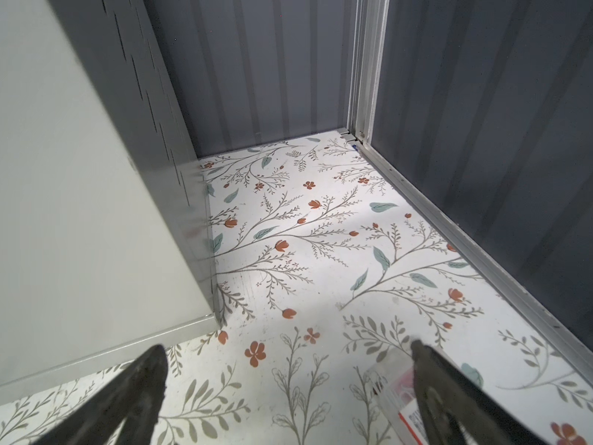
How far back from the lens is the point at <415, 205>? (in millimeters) 304 mm.
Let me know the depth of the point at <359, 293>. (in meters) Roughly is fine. 0.23 m.
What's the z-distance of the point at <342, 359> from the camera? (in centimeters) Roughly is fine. 19 cm.
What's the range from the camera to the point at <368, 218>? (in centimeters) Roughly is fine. 29 cm.
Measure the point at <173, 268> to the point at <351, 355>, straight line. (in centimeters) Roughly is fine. 14 cm.
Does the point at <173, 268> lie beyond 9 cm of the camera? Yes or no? Yes.
